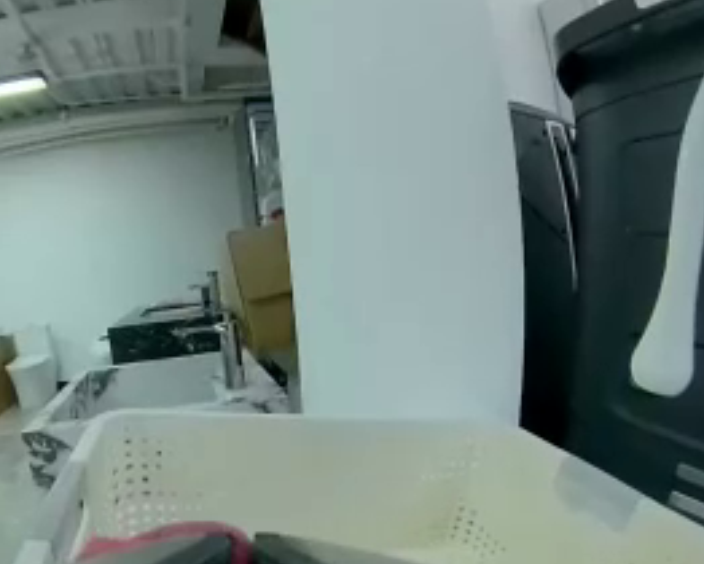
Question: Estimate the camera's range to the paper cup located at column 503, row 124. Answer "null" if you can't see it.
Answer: null

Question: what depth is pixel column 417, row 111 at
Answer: 17.8 in.

